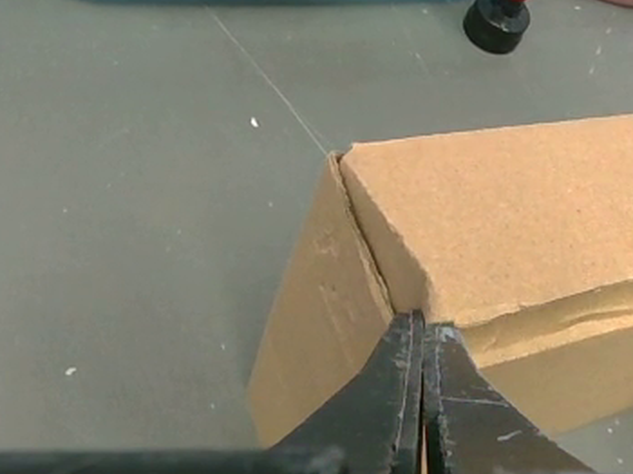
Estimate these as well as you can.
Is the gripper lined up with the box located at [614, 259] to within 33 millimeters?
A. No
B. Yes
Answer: A.
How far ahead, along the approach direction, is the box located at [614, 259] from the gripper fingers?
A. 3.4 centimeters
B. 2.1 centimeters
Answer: B.
